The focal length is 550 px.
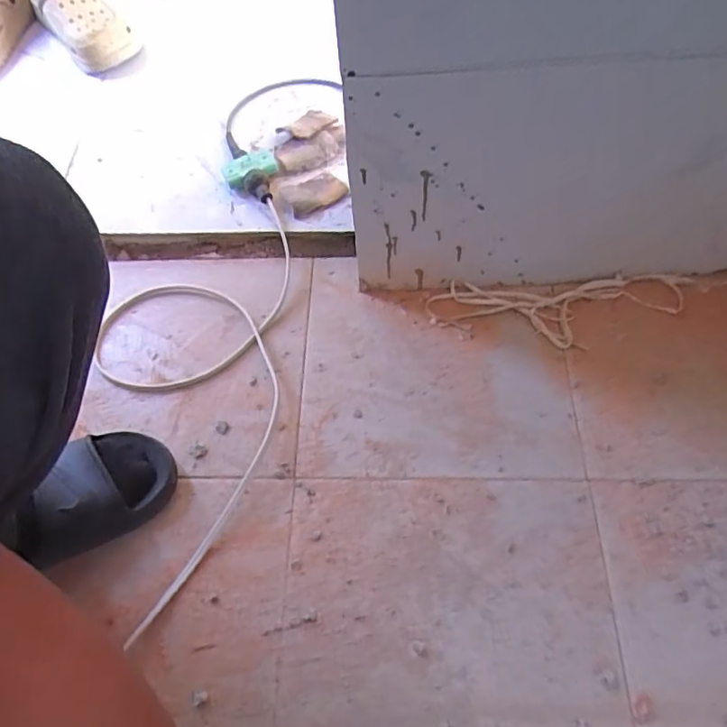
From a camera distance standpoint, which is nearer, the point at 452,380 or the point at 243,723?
the point at 243,723

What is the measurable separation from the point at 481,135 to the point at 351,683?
19.87 inches

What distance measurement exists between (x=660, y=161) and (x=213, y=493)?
0.571m

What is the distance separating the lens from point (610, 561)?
52.4 cm

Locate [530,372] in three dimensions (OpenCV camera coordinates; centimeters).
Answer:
(19.2, 1.0, 63.4)

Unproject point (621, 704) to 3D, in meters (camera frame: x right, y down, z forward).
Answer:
(0.217, 0.287, 0.464)

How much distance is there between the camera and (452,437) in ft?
1.942

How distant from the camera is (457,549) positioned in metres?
0.532

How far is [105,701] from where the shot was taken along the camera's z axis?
24.0cm

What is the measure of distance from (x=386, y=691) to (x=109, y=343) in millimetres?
505

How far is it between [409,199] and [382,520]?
328 mm

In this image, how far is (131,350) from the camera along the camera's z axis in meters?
0.679

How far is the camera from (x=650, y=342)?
652 millimetres

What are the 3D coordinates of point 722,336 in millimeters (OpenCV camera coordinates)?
(420, -31, 644)

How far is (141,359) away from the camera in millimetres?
671

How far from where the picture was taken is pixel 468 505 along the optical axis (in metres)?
0.556

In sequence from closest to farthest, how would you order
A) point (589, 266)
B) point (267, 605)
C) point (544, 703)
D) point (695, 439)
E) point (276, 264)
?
point (544, 703) → point (267, 605) → point (695, 439) → point (589, 266) → point (276, 264)

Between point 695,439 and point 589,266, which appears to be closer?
point 695,439

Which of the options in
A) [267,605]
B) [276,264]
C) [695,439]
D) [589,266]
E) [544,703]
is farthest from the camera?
[276,264]

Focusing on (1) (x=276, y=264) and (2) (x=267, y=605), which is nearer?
(2) (x=267, y=605)

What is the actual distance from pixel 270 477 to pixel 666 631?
39.7 cm

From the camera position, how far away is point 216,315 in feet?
2.301

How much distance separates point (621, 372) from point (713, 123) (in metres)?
0.264
